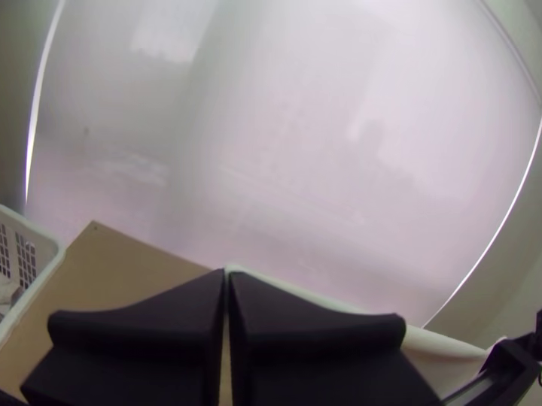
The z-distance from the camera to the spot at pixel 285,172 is 69 centimetres.
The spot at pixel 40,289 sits 32 centimetres from the camera.
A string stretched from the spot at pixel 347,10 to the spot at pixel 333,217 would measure 58 centimetres.
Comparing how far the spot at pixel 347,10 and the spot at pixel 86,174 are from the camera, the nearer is the spot at pixel 347,10.
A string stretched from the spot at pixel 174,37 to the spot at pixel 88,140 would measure 38 centimetres.
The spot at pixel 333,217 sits 75 centimetres from the camera.
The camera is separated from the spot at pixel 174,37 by 52 centimetres.
